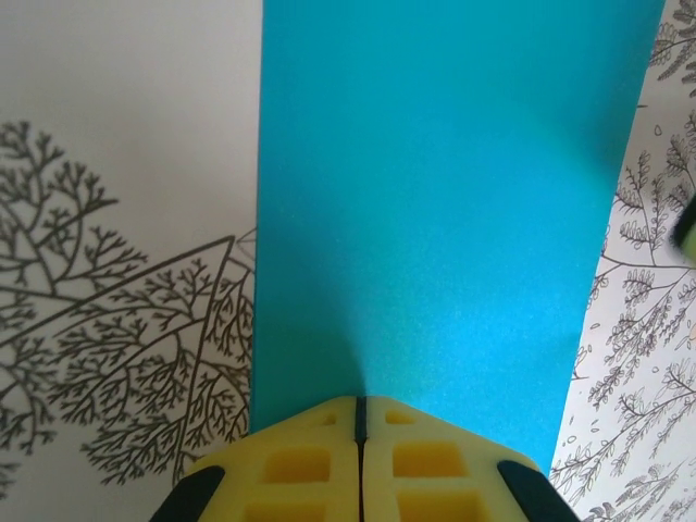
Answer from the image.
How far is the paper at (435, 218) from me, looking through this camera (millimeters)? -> 89 millimeters from the camera.
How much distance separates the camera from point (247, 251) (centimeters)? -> Looks like 7.2 centimeters.
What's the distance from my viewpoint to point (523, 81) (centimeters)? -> 9.1 centimeters.
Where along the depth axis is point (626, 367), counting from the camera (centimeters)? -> Maybe 15.4 centimeters.
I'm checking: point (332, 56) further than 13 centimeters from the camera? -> no
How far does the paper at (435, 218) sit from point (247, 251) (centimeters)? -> Around 4.0 centimeters.
